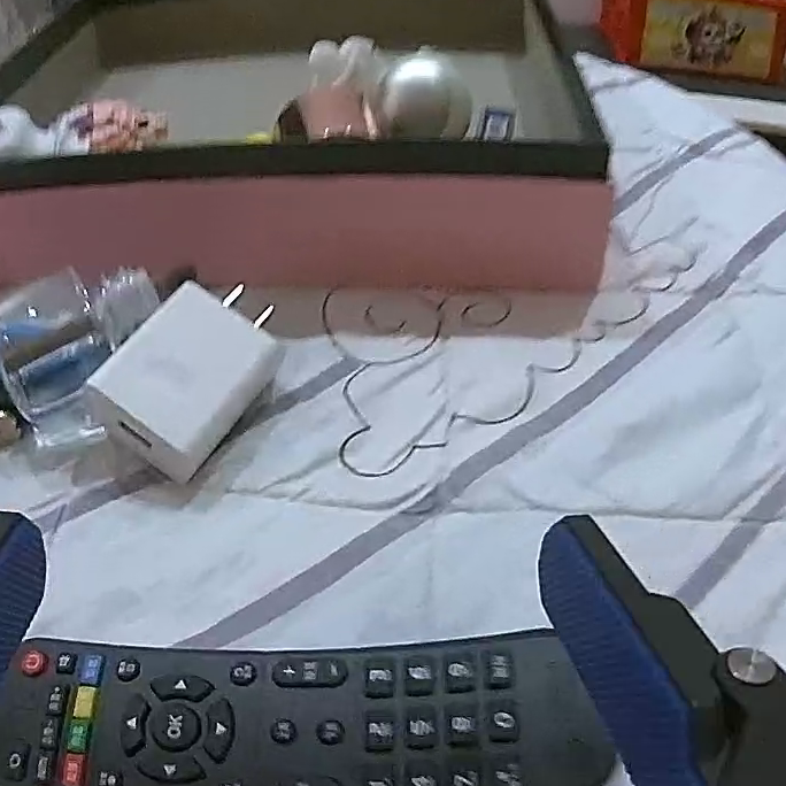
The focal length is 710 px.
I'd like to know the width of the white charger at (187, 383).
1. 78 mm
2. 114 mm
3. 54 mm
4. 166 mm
3

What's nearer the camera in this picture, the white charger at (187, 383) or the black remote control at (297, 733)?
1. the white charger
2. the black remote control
2

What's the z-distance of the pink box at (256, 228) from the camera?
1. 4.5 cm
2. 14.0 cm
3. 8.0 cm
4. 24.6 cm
4

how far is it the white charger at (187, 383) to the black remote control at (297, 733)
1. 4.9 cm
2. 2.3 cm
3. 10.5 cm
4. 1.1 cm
3

